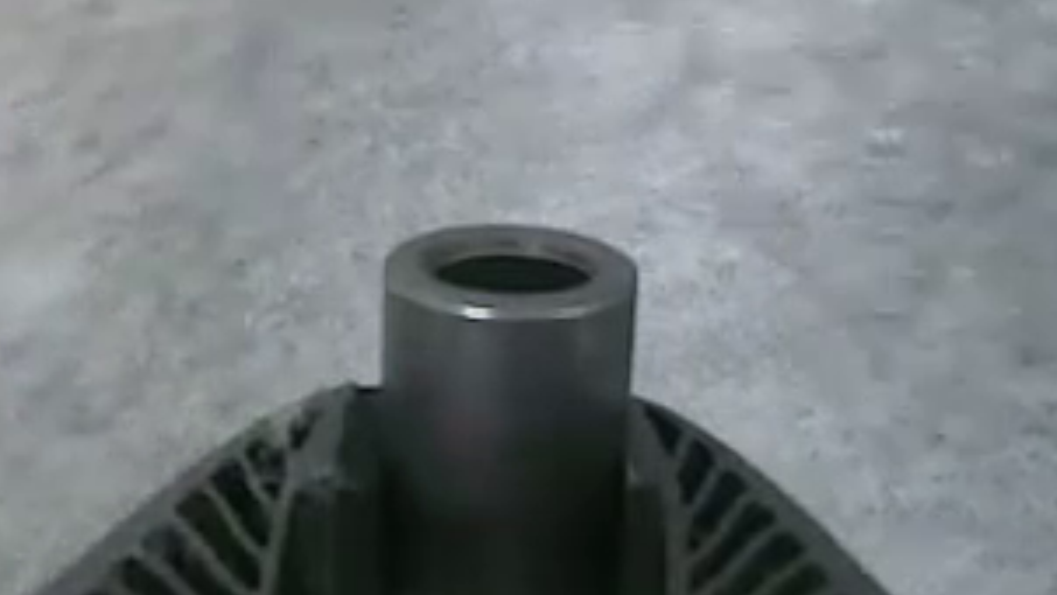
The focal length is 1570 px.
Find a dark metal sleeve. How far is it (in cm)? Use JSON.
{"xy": [502, 411], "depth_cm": 12.3}
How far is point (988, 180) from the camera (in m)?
0.286
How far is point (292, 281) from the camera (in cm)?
31.3
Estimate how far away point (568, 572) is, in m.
0.128
